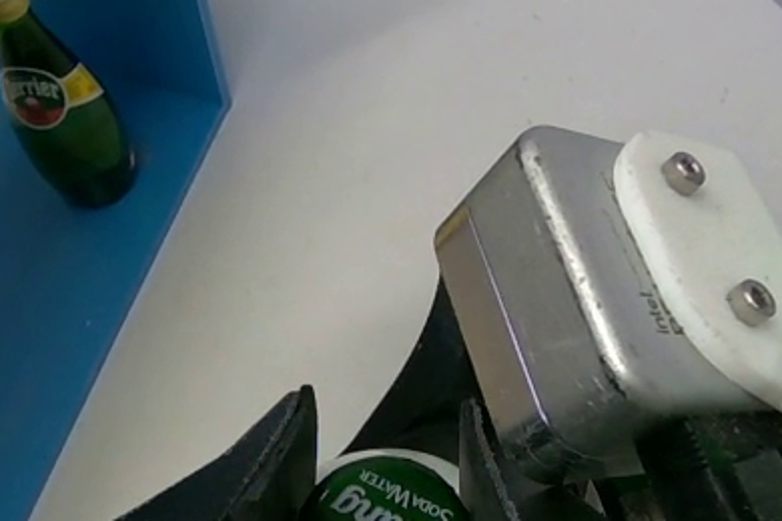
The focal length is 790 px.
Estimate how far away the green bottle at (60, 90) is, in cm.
50.7
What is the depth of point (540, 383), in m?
0.142
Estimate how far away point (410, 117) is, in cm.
65.7
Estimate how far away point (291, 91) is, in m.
0.661
